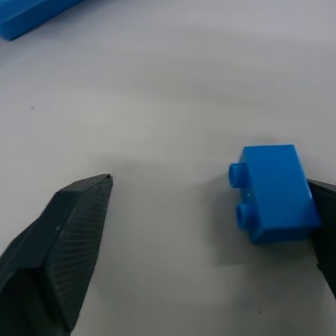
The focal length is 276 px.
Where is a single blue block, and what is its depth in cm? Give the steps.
Pixel: (273, 194)
Endpoints: (264, 146), (282, 240)
Apparent size = sqrt((282 - 264)**2 + (240 - 146)**2) = 96 px
True size ~ 3.3 cm
Distance = focal length * true size / apparent size = 276 * 3.3 / 96 = 9.5 cm
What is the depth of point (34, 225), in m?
0.064
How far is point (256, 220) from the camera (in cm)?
8.8
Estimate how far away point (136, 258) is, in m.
0.093
